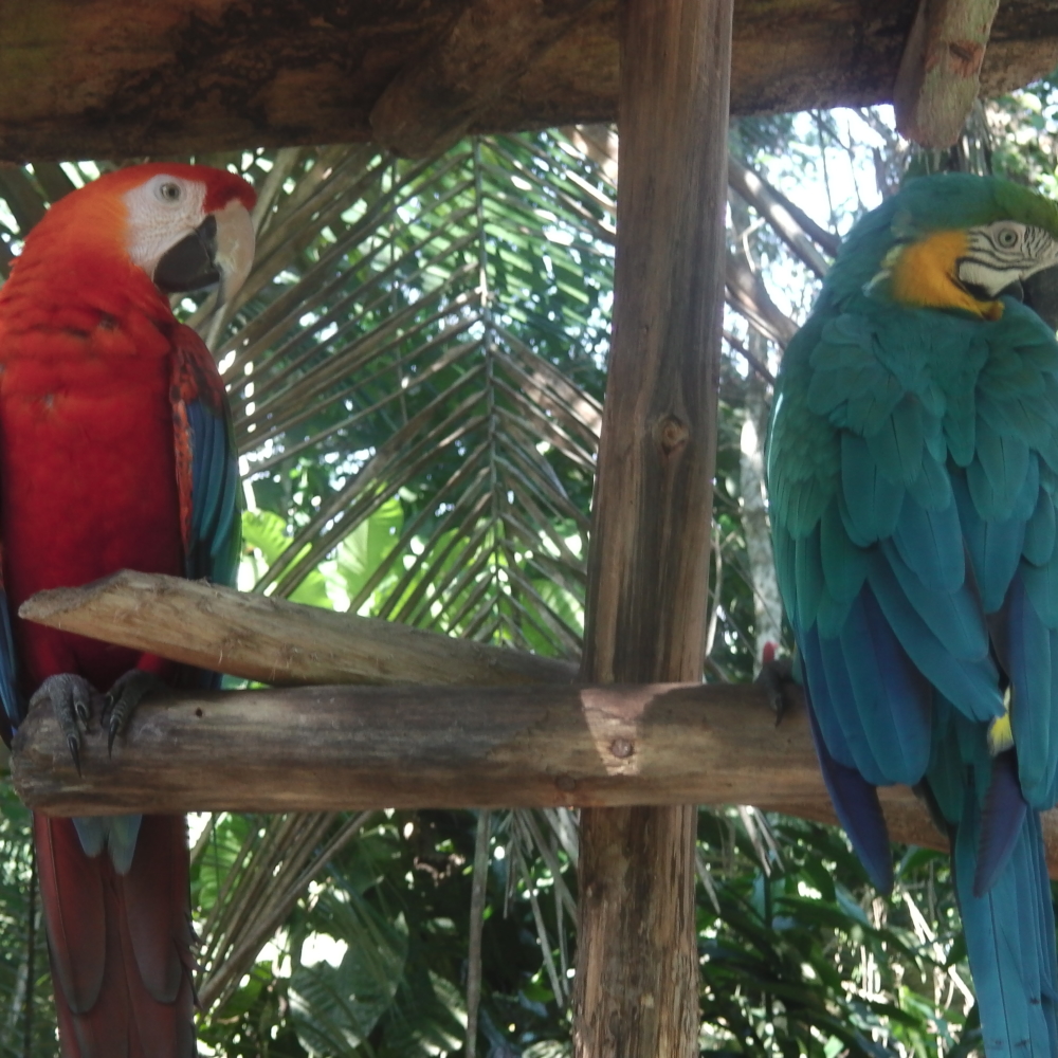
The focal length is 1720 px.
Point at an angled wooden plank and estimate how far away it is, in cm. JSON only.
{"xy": [277, 638], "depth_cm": 115.7}
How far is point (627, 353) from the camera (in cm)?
119.6
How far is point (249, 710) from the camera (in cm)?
115.7
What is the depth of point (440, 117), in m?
1.314
